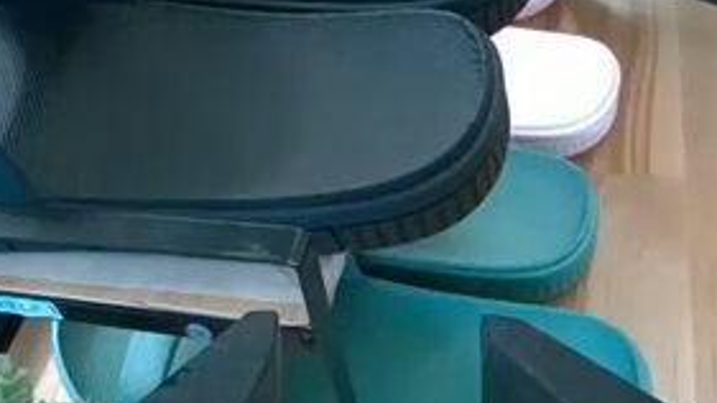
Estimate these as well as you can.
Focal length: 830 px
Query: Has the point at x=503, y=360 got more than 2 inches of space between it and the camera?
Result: Yes.
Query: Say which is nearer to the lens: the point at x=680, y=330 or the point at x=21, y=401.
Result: The point at x=21, y=401.
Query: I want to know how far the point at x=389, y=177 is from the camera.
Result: Approx. 8.1 inches.
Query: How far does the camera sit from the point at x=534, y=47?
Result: Approx. 17.7 inches.
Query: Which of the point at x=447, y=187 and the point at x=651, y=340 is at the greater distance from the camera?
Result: The point at x=651, y=340.
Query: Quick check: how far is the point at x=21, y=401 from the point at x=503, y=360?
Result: Approx. 7.9 inches.
